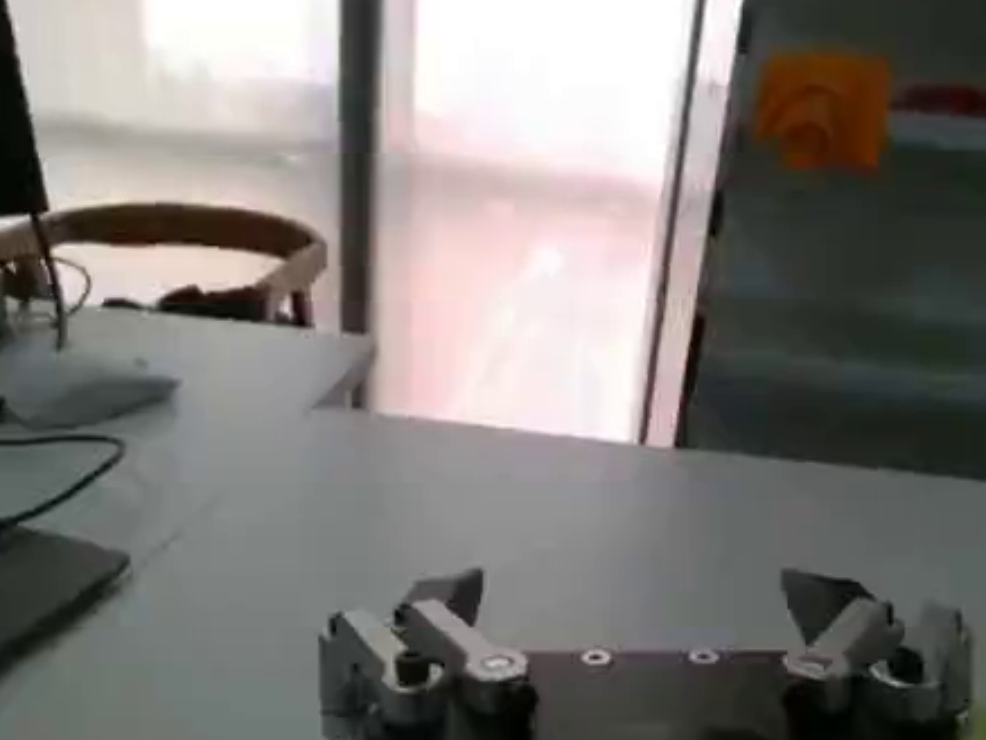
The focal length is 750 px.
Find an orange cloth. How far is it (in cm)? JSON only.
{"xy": [822, 109], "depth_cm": 99.9}
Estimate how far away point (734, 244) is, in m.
1.460
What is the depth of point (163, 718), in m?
0.290
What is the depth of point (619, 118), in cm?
157.4
